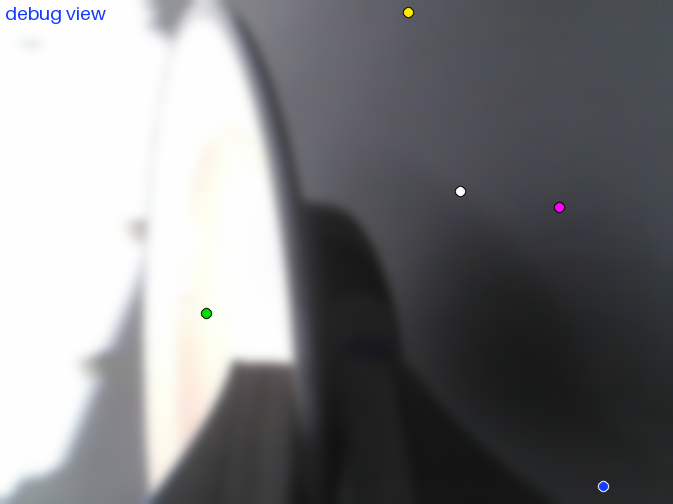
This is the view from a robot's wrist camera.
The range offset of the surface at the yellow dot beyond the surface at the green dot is 5.0 centimeters.
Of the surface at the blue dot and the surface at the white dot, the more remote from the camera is the surface at the white dot.
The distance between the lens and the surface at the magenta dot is 21.7 centimeters.
